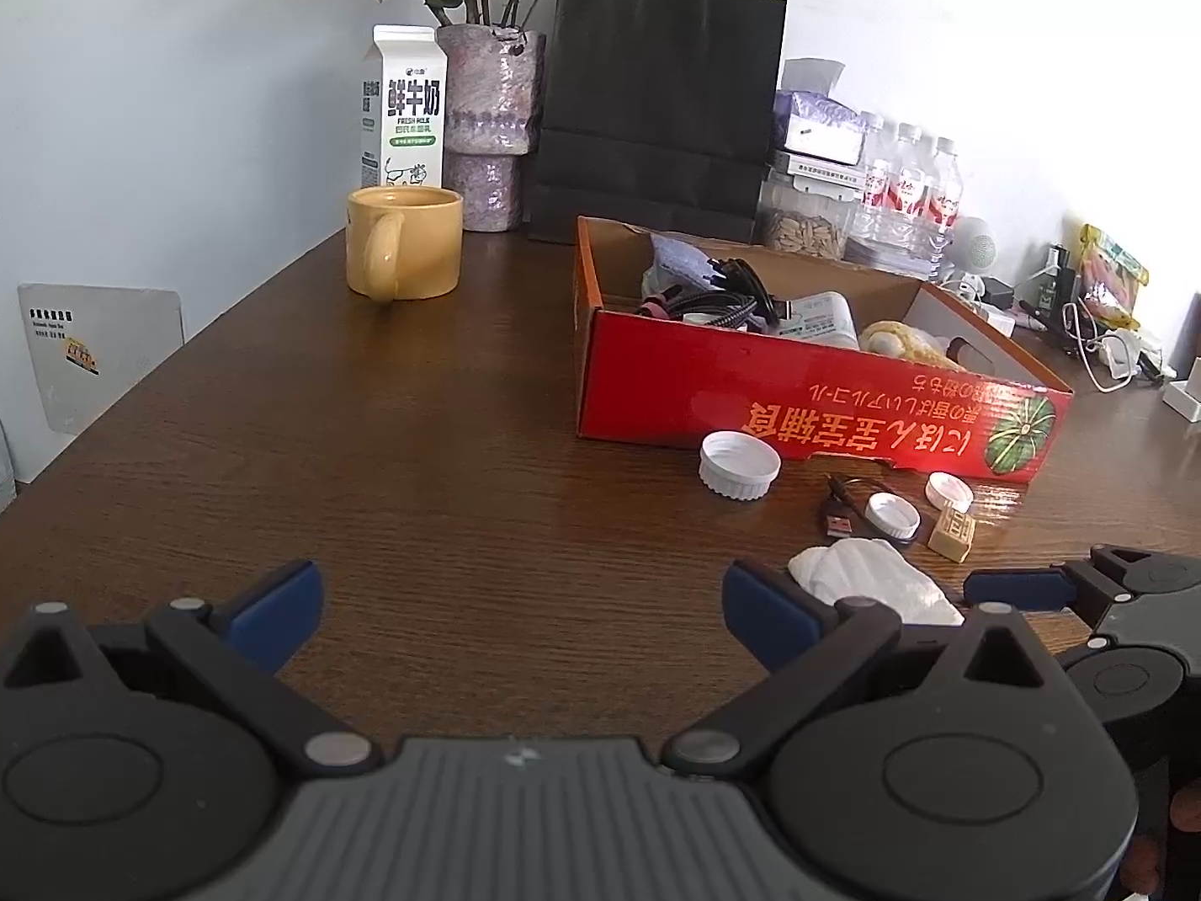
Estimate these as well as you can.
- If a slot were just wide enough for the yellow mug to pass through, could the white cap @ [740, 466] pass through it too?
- Yes.
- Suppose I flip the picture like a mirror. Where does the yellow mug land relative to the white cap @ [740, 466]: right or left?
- Right.
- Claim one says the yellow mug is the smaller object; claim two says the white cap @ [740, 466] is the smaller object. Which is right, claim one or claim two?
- Claim two.
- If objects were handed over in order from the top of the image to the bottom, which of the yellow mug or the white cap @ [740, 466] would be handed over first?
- The yellow mug.
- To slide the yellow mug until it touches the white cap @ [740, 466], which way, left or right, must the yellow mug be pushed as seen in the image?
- Right.
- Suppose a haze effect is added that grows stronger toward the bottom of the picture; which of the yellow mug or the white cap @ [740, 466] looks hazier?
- The white cap.
